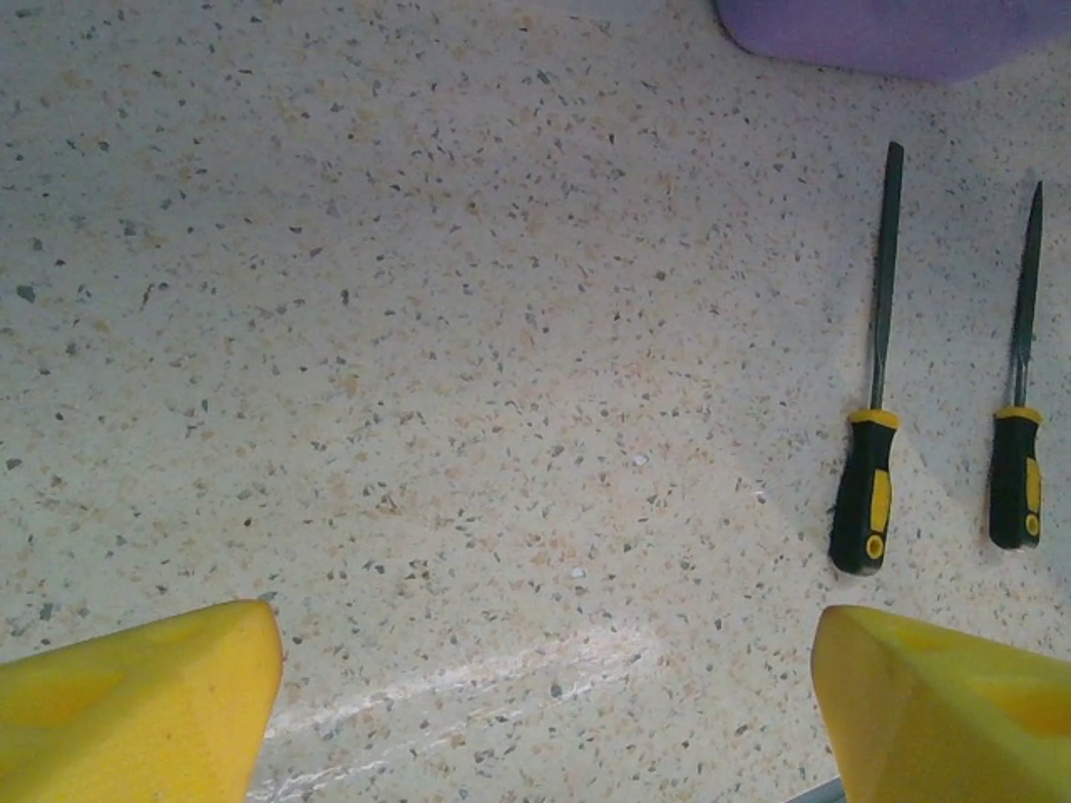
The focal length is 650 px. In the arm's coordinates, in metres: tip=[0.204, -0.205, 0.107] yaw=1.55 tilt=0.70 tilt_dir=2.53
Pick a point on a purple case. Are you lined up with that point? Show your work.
Purple case: at (887, 34)
Going straight down, the gripper lands at: (399, 552)
Gap right in the image: about 0.161 m
Gap up in the image: about 0.176 m
Image right, in the arm's axes = (cos(yaw), sin(yaw)) = (cos(1.55), sin(1.55)) = (0.021, 1.000)
Image up, in the arm's axes = (-sin(yaw), cos(yaw)) = (-1.000, 0.021)
Move = gap right * image right + gap up * image up = 0.161 * (0.021, 1.000) + 0.176 * (-1.000, 0.021) = (-0.173, 0.165) m
New position = tip + move = (0.204, -0.205) + (-0.173, 0.165) = (0.031, -0.040) m
Length of the move = sqrt((-0.173)^2 + 0.165^2) = 0.239 m
Lined up (within 0.02 m)? 0.239 >= 0.02, so no
